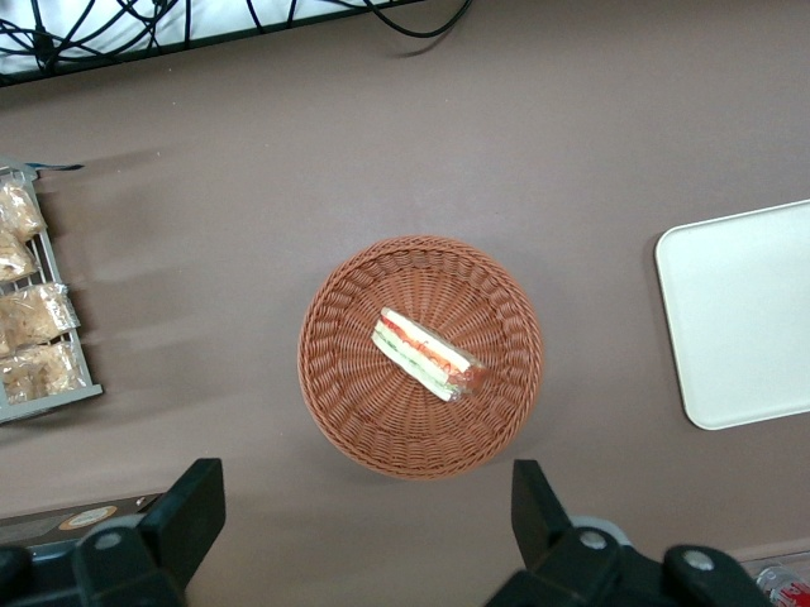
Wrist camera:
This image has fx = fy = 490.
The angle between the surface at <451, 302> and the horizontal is 1°.
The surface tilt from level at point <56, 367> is 16°.
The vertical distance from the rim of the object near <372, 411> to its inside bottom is 4.6 cm.
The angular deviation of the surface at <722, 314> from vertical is 90°.
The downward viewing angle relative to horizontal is 88°.
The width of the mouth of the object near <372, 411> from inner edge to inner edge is 27.7 cm.
